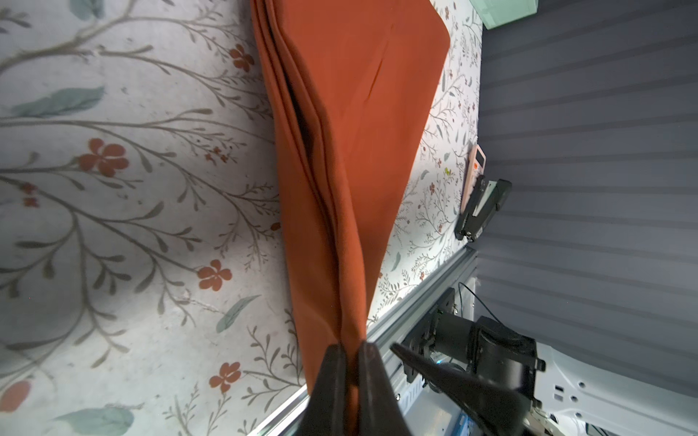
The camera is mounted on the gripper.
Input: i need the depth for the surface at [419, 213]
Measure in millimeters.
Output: 358
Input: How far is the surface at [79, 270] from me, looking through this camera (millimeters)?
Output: 103
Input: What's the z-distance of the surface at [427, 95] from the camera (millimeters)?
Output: 305
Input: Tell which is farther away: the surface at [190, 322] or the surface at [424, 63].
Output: surface at [424, 63]
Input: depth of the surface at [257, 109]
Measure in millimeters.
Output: 155
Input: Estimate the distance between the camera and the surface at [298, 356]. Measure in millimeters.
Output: 200
